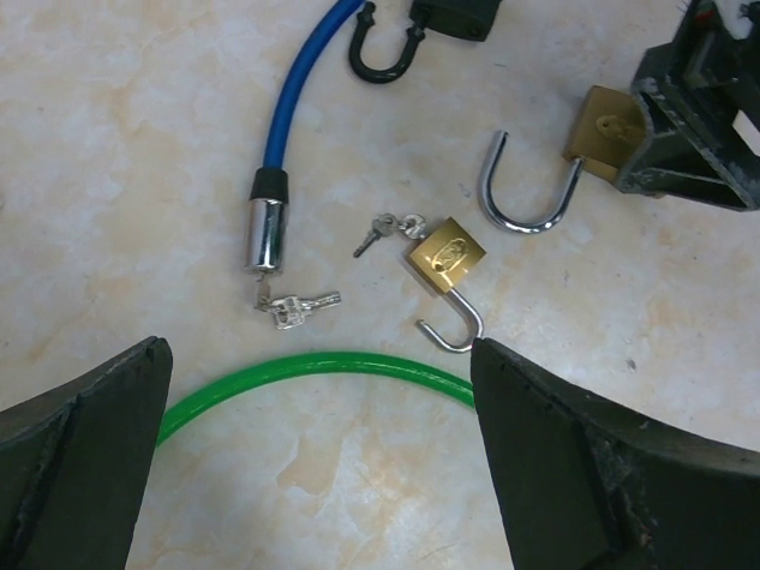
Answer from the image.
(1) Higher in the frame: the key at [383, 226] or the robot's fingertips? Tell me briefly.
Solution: In the frame, the key at [383, 226] appears higher than the robot's fingertips.
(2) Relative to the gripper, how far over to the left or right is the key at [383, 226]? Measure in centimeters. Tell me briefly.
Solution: Around 3.8cm right.
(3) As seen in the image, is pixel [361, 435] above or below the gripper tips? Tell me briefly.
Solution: Pixel [361, 435] appears below the gripper tips in the image.
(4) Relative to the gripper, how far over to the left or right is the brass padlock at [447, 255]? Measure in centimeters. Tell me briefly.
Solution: Around 7.4cm right.
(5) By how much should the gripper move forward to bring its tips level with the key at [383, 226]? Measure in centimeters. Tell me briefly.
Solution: I'd say 14.8cm.
